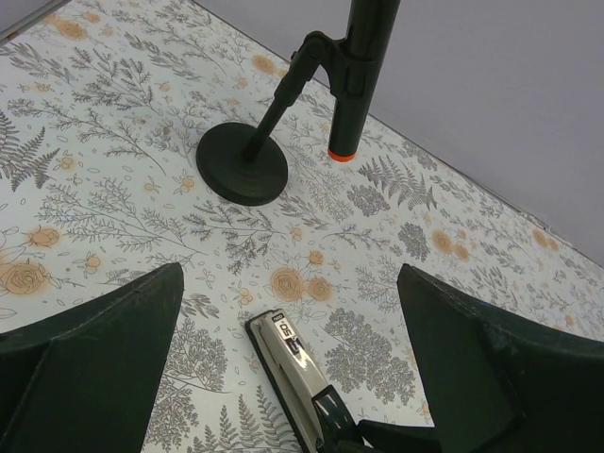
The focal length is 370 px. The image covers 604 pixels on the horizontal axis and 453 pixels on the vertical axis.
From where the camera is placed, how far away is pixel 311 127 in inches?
21.72

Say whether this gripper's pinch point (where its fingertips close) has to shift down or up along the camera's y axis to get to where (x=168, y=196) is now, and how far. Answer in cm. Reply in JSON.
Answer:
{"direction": "up", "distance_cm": 5.3}

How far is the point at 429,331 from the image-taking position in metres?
0.12

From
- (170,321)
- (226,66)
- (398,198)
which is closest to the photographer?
(170,321)

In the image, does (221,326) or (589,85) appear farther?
(589,85)

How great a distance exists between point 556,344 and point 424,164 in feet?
2.03

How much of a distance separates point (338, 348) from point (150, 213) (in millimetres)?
243

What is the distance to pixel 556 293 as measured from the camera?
65.2 cm

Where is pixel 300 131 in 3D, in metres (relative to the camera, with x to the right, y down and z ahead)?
(0.009, -0.142, 0.536)

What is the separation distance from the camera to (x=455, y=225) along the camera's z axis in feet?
1.99

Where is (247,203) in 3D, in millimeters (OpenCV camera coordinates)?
(-54, -31, 430)

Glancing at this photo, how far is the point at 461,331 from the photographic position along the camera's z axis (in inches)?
3.75

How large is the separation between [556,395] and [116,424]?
0.10 meters

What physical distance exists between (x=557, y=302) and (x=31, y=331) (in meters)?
0.77

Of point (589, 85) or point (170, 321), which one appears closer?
point (170, 321)

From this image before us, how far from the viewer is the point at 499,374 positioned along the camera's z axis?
0.08m

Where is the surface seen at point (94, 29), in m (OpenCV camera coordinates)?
(-0.246, -0.246, 0.450)

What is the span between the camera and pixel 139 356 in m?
0.11

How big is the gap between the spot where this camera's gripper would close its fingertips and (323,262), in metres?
0.30

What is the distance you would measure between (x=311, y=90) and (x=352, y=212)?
0.742 feet

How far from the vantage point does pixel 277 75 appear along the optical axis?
1.879 ft

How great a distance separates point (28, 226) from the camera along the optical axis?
1.038ft

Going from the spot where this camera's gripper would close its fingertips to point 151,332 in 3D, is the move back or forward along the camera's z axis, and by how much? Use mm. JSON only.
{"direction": "back", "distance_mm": 32}

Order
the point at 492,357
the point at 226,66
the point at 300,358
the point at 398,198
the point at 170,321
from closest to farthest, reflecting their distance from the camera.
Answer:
1. the point at 492,357
2. the point at 170,321
3. the point at 300,358
4. the point at 226,66
5. the point at 398,198

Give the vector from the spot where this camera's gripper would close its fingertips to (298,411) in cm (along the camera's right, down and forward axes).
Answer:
(0.5, 14.4, 17.8)

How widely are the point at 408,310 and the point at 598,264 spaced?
2.990 feet
